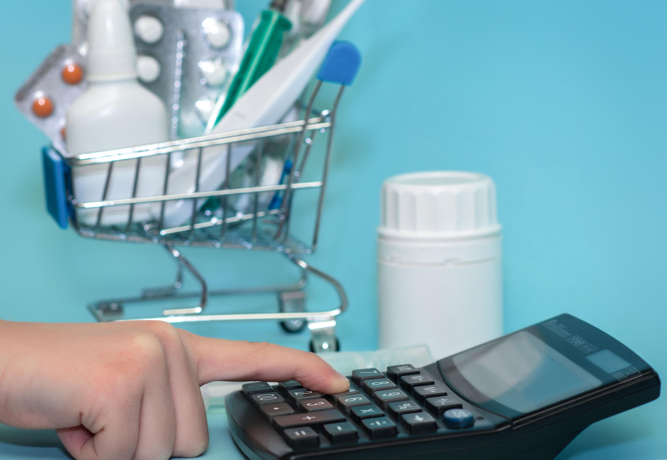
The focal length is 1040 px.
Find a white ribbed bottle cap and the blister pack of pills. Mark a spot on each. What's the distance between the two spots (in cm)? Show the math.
White ribbed bottle cap: at (438, 206), depth ≈ 40.1 cm
Blister pack of pills: at (53, 91), depth ≈ 46.9 cm
Gap across the image ≈ 17.5 cm
Depth gap = 46.9 - 40.1 = 6.8 cm
Distance = √(gap across the image² + depth gap²) = √(17.5² + 6.8²) = 18.8 cm
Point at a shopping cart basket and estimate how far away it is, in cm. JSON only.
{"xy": [213, 207], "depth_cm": 45.4}
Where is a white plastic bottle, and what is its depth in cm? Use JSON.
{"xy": [439, 262], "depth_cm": 40.1}
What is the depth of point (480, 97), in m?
0.498
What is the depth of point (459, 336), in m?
0.403
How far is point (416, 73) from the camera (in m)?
0.517
